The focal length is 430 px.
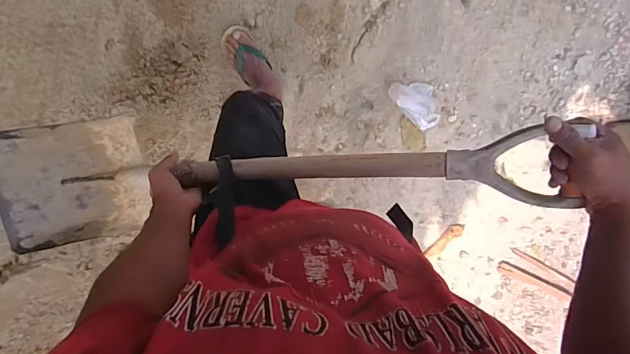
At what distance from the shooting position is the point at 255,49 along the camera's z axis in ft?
3.966

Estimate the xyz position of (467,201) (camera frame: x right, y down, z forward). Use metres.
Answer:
(0.535, 0.088, 1.510)

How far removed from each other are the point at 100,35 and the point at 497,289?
155.4cm

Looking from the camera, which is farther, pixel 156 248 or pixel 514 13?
pixel 514 13

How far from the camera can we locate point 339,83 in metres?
1.394

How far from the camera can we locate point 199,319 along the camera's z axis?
281 mm

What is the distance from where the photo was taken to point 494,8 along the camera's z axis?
1.406 metres

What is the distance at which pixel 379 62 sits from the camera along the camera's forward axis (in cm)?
140.1

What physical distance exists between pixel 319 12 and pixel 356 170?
85.0cm

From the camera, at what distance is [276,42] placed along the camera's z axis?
52.01 inches

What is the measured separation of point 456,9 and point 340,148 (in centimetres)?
58.1

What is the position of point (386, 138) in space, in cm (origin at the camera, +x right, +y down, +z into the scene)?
(24.0, -12.8, 144.5)

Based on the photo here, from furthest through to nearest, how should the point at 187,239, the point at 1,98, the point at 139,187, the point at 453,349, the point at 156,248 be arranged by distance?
1. the point at 1,98
2. the point at 139,187
3. the point at 187,239
4. the point at 156,248
5. the point at 453,349

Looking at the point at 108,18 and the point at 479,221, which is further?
the point at 479,221

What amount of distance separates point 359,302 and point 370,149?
1.119 metres

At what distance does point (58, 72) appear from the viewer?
3.920 ft

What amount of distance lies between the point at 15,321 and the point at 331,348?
1.262 meters

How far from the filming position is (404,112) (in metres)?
1.404

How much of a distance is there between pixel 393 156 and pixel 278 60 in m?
0.817

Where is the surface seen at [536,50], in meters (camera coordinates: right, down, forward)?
(0.729, -0.416, 1.435)

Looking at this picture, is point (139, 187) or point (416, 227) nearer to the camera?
point (139, 187)

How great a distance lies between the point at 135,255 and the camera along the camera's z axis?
511 mm

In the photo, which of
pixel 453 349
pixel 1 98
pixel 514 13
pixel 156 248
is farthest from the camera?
pixel 514 13
